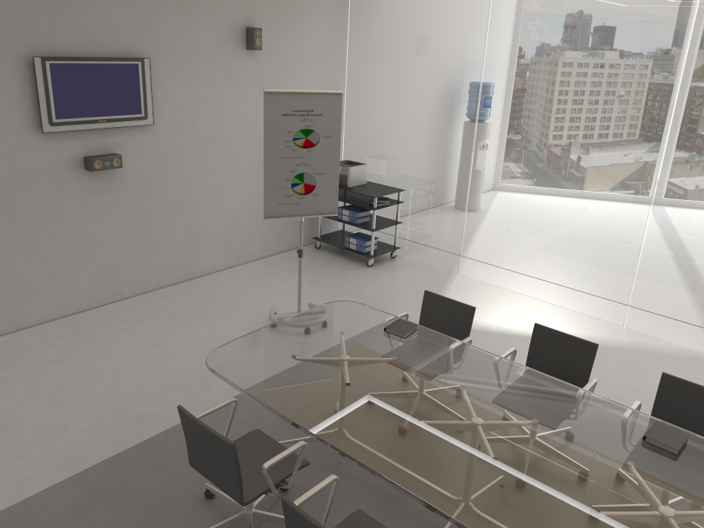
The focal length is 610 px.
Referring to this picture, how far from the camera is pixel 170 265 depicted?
6.27 meters

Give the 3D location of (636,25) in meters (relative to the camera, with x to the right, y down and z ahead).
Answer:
(2.45, -2.06, 5.25)

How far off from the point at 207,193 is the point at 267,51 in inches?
64.8

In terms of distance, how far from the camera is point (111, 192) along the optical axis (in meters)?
5.57

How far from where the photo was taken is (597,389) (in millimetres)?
4818

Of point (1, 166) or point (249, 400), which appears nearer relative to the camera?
point (249, 400)

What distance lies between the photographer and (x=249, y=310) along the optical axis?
19.3ft

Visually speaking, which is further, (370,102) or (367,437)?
(370,102)

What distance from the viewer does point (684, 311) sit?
5.54m

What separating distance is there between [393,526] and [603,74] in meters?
4.35

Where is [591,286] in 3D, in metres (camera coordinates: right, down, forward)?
(2.38, 0.22, 6.05)

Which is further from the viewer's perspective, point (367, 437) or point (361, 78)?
point (361, 78)

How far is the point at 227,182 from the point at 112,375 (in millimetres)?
2607

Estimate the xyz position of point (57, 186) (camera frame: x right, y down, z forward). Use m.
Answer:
(-2.50, -0.66, 5.18)

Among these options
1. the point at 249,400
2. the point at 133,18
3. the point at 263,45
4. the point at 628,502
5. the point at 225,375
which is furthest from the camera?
the point at 263,45

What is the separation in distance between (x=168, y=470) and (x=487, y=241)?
4268 millimetres

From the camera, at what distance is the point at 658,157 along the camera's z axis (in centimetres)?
538

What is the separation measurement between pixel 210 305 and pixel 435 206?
2817mm

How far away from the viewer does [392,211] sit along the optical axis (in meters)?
7.49

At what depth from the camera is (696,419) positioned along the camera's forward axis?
3394 millimetres

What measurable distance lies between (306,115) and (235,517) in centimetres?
311

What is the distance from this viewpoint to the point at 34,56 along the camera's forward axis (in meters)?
4.78

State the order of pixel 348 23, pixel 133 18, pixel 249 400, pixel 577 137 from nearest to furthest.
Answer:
pixel 249 400 < pixel 133 18 < pixel 577 137 < pixel 348 23
